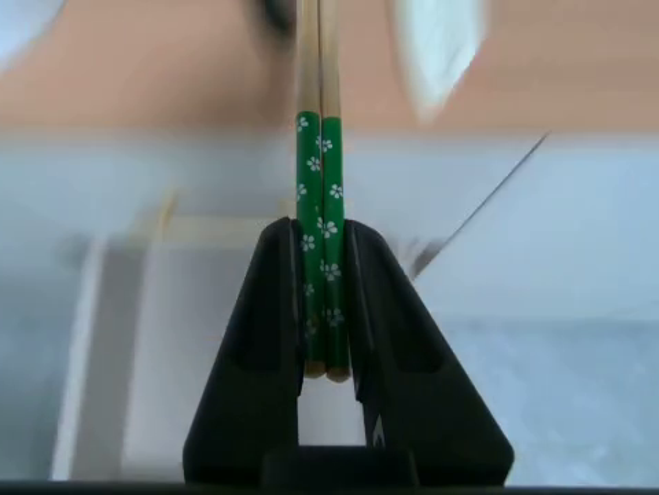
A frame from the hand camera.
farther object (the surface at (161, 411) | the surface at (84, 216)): The surface at (161, 411).
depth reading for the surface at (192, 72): 24.8 centimetres.
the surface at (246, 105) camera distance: 24.3 centimetres.
